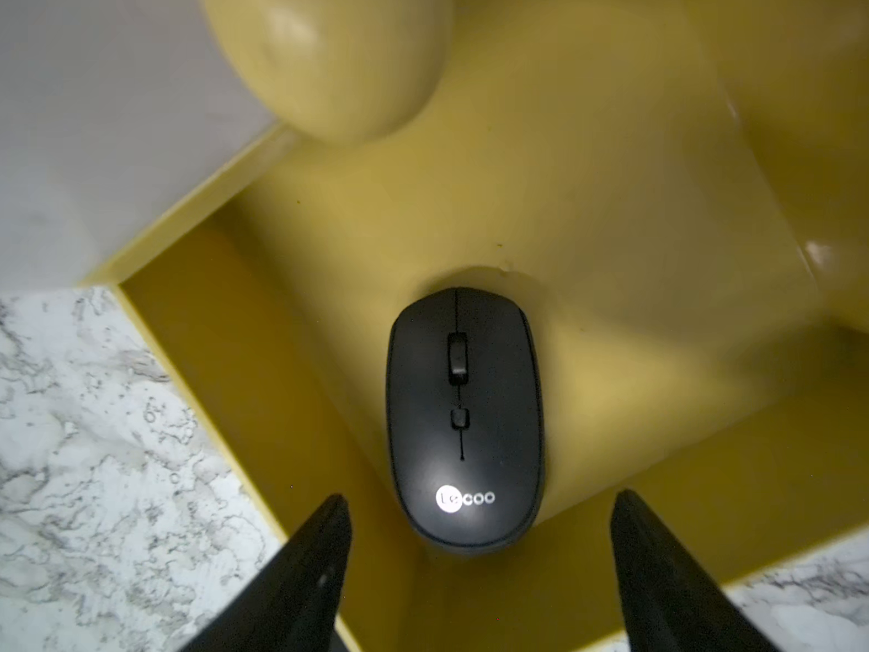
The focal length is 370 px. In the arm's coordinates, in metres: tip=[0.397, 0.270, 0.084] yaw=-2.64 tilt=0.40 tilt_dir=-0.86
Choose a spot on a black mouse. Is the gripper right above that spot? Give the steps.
Black mouse: at (463, 395)
Where the gripper would land: (485, 458)
Gap right in the image ≈ -0.008 m
Gap up in the image ≈ 0.020 m
Image right, in the arm's axes = (cos(yaw), sin(yaw)) = (cos(-2.64), sin(-2.64)) = (-0.877, -0.481)
Image up, in the arm's axes = (-sin(yaw), cos(yaw)) = (0.481, -0.877)
Move = gap right × image right + gap up × image up = -0.008 × (-0.877, -0.481) + 0.020 × (0.481, -0.877) = (0.017, -0.014) m
New position = tip + move = (0.397, 0.270) + (0.017, -0.014) = (0.414, 0.256) m
Length of the move = √(0.017² + (-0.014)²) = 0.022 m
Lined up (within 0.02 m)? 0.022 ≥ 0.02, so no
